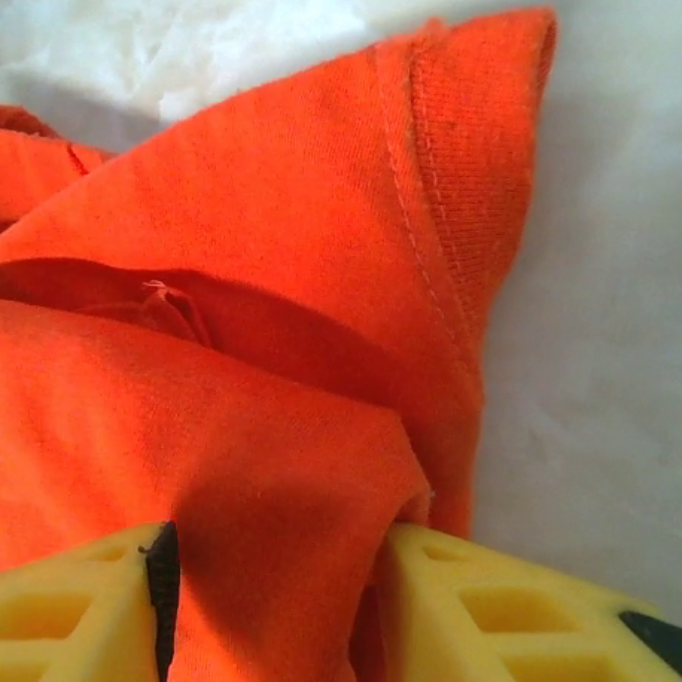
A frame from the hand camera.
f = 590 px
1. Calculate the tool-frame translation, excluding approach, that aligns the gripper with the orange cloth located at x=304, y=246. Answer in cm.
Right: 0.5 cm; up: 4.0 cm.
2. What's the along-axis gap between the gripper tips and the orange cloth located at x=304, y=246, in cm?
3.4 cm.
